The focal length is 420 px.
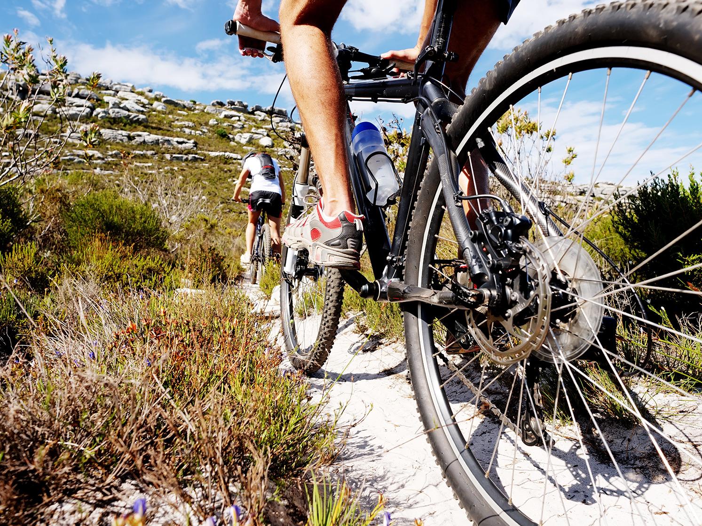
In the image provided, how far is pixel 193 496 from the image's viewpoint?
1099mm

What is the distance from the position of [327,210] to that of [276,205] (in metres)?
4.93

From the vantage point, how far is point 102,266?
12.3ft

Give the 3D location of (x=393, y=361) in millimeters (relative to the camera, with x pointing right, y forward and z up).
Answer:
(262, 2567, -606)

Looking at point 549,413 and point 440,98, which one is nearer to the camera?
point 440,98

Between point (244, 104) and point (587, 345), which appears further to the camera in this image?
point (244, 104)

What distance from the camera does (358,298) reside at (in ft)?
11.4

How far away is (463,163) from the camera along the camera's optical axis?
1409 mm

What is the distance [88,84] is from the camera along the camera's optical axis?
452cm

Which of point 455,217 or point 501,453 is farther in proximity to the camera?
point 501,453

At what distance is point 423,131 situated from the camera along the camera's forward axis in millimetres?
1479

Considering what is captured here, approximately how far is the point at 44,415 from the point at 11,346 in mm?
2005

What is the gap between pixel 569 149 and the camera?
4.29 meters

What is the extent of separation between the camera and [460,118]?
1.32m

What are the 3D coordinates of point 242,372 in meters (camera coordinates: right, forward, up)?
(-0.42, 1.61, -0.43)

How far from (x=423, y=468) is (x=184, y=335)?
1.17 meters

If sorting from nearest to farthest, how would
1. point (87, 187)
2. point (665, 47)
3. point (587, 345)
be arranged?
point (665, 47) < point (587, 345) < point (87, 187)

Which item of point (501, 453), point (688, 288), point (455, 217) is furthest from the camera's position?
point (688, 288)

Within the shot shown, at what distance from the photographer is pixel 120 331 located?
2043 mm

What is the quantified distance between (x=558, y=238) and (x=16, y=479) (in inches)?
54.9

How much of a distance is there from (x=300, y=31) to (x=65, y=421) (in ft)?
4.58

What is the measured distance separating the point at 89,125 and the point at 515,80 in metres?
5.20

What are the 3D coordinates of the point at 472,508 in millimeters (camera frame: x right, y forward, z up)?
(325, 1123, -660)
